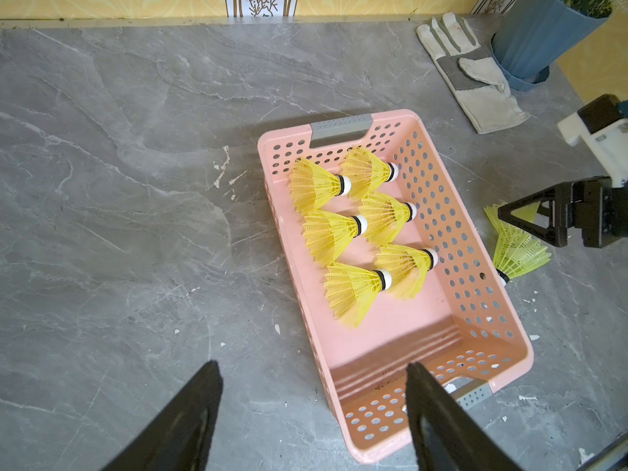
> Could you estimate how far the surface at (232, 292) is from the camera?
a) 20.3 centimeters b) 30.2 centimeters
b
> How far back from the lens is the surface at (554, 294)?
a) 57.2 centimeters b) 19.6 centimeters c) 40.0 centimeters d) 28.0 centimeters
c
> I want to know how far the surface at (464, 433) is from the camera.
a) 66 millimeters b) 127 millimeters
a
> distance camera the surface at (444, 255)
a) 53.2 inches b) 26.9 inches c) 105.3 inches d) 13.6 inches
d
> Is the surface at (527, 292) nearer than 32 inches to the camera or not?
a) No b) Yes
b
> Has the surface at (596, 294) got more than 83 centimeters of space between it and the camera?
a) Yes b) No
b
